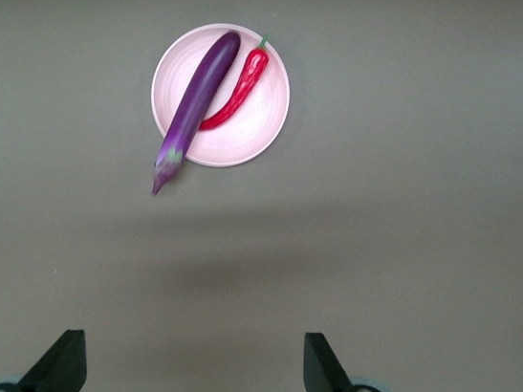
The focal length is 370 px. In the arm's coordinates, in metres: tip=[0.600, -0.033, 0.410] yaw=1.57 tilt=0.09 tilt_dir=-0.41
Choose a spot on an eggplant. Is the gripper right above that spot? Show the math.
Eggplant: at (199, 95)
Going straight down, the gripper lands at: (223, 193)
Gap right in the image ≈ -0.029 m
Gap up in the image ≈ 0.143 m
Image right, in the arm's axes = (cos(yaw), sin(yaw)) = (cos(1.57), sin(1.57)) = (0.001, 1.000)
Image up, in the arm's axes = (-sin(yaw), cos(yaw)) = (-1.000, 0.001)
Move = gap right × image right + gap up × image up = -0.029 × (0.001, 1.000) + 0.143 × (-1.000, 0.001) = (-0.143, -0.029) m
New position = tip + move = (0.600, -0.033) + (-0.143, -0.029) = (0.457, -0.062) m
Length of the move = √((-0.143)² + (-0.029)²) = 0.146 m
Lined up (within 0.02 m)? 0.146 ≥ 0.02, so no
